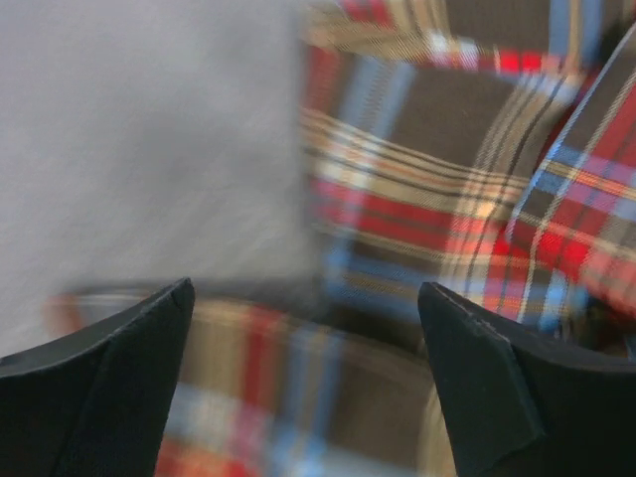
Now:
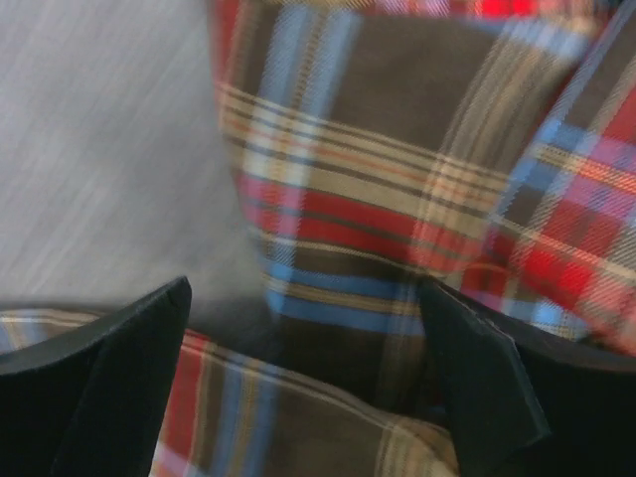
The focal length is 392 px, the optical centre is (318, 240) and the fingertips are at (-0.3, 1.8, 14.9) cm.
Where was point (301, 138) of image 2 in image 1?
[367, 154]
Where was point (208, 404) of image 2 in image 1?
[278, 369]
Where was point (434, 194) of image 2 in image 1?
[467, 199]
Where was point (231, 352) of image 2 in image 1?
[303, 321]
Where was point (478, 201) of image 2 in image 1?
[500, 201]
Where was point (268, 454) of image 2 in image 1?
[334, 408]
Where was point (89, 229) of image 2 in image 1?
[189, 222]
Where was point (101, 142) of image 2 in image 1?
[210, 151]
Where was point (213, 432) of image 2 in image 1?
[282, 393]
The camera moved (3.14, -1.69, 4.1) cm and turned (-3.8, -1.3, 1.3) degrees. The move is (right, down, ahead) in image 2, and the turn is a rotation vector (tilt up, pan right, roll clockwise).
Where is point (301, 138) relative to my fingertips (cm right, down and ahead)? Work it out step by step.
Same point in image 1: (367, 154)
Lens distortion: small
With the camera's turn undone = (367, 154) rotated by (3.8, 1.3, -1.3) degrees = (375, 125)
Parallax in x = 375 - 301 = 74 px
Pixels from centre = 375 - 318 = 57 px
Depth = (focal length * move right - pixels from centre * move ahead) / parallax = (392 * 3.14 - 57 * 4.1) / 74 = (1230.88 - 233.7) / 74 = 997.18 / 74 = 13.5 cm
Right of the camera = (x - centre x) * depth / focal length = (301 - 318) * 13.5 / 392 = -0.6 cm
Down from the camera = (y - centre y) * depth / focal length = (138 - 240) * 13.5 / 392 = -3.5 cm
Offset = (right, down, depth) - fingertips = (-0.6, -3.5, 13.5) - (-0.3, 1.8, 14.9) = (-0.3, -5.3, -1.4) cm
Is that point where the fingertips would close? no
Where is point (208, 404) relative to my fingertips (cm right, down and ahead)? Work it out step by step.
Same point in image 1: (278, 369)
Lens distortion: small
With the camera's turn undone = (278, 369) rotated by (3.8, 1.3, -1.3) degrees = (290, 341)
Parallax in x = 290 - 208 = 82 px
Pixels from centre = 290 - 318 = -28 px
Depth = (focal length * move right - pixels from centre * move ahead) / parallax = (392 * 3.14 - (-28) * 4.1) / 82 = (1230.88 - (-114.8)) / 82 = 1345.68 / 82 = 16.4 cm
Right of the camera ~ -4.7 cm
Down from the camera ~ 6.9 cm
Offset = (right, down, depth) - fingertips = (-4.7, 6.9, 16.4) - (-0.3, 1.8, 14.9) = (-4.4, 5.1, 1.5) cm
Is that point where the fingertips would close? no
